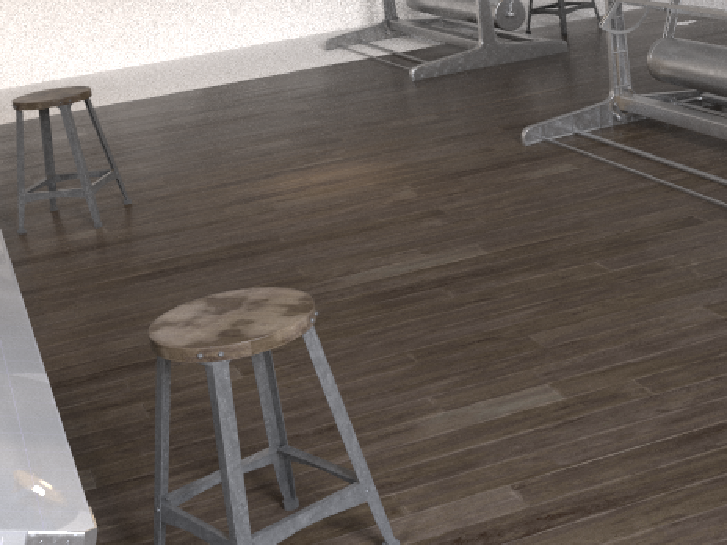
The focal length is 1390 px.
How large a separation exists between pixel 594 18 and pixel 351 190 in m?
4.18

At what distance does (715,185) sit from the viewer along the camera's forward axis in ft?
16.0

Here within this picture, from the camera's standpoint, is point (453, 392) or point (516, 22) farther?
point (516, 22)

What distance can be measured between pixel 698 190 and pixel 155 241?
2.00m

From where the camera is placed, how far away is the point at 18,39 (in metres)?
9.62

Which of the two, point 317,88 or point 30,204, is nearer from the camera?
point 30,204

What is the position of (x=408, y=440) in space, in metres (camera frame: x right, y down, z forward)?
(0.10, 0.39, 3.23)

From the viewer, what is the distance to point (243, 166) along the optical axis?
6.24 metres

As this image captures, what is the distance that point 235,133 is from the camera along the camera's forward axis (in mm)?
6995

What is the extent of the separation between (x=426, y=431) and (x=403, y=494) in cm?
30

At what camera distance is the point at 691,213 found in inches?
181

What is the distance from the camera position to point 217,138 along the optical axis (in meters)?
6.95

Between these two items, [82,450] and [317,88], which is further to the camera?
[317,88]

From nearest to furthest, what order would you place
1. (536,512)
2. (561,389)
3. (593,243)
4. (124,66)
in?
(536,512) → (561,389) → (593,243) → (124,66)

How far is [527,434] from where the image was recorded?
10.4 feet

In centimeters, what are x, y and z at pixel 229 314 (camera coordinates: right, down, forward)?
(-25, 8, 264)

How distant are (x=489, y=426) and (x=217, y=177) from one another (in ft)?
10.2

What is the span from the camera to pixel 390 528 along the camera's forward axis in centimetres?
274

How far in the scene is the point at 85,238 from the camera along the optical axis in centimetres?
541

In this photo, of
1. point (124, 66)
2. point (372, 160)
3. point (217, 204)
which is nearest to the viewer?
point (217, 204)

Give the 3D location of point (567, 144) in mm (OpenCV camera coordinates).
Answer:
(861, -537, 5783)

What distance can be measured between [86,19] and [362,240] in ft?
18.0

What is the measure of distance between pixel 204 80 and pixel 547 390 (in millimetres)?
5843
